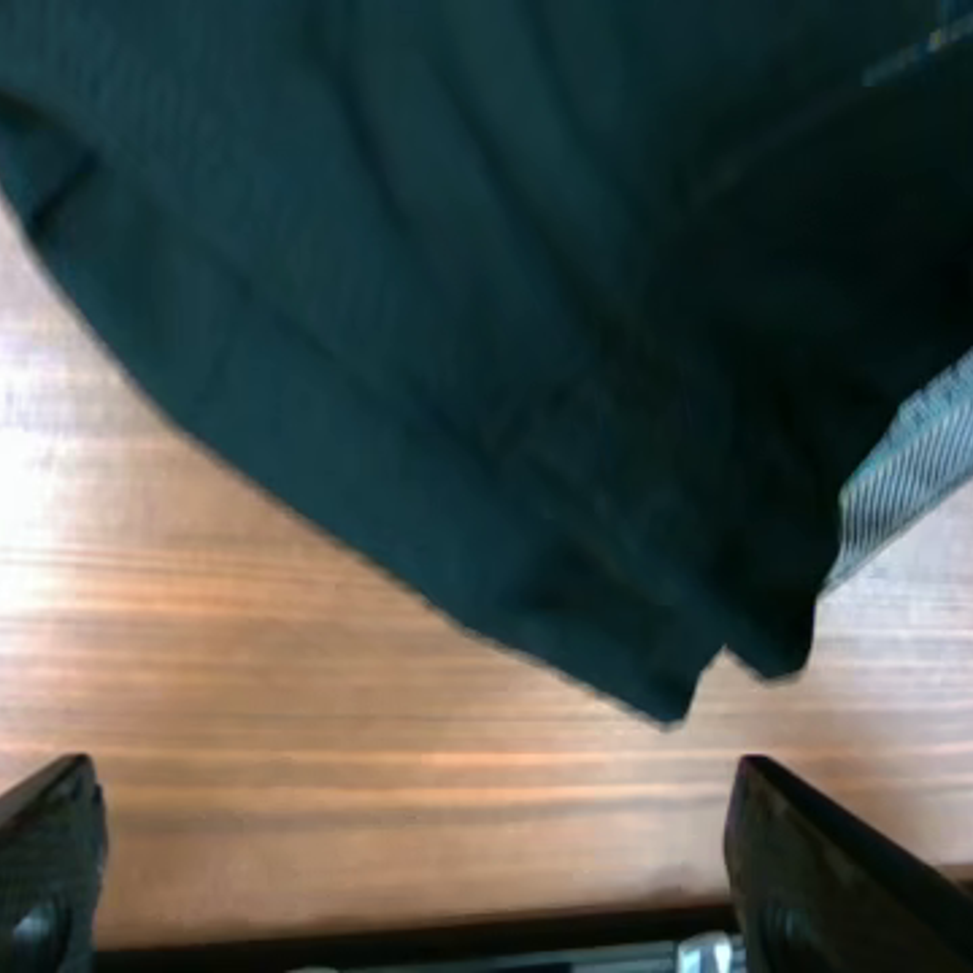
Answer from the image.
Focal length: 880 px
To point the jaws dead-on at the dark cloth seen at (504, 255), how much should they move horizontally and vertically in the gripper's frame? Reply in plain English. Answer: Before approaching the dark cloth seen at (504, 255), the arm must first move 0.8 inches right and 1.1 inches up.
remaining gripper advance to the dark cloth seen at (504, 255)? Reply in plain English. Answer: The approach depth from the fingertips to the dark cloth seen at (504, 255) is about 6.2 inches.
